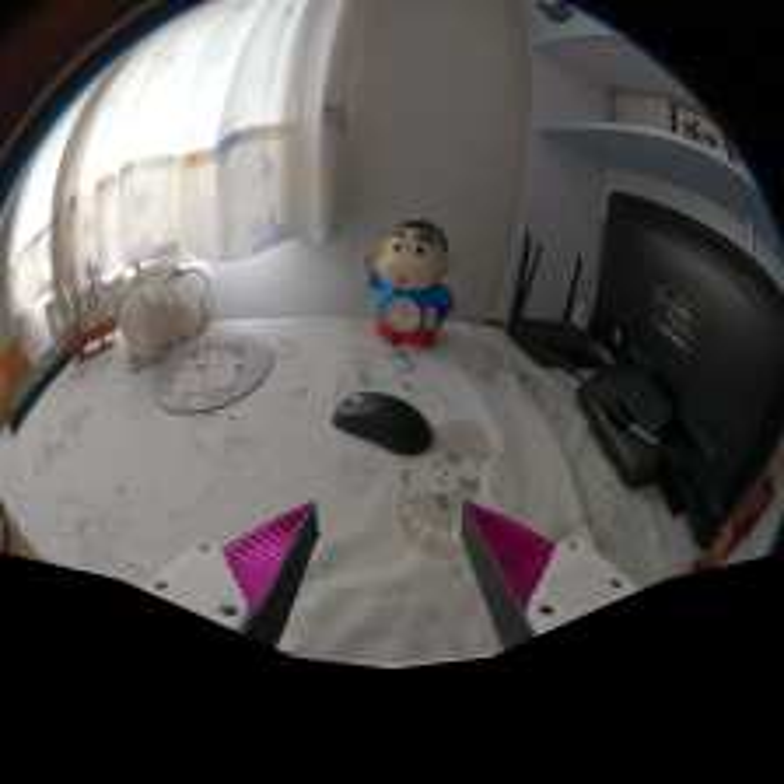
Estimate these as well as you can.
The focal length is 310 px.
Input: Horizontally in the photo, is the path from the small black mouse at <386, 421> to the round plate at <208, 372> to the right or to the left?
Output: Left
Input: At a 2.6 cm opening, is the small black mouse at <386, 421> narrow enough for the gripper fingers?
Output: No
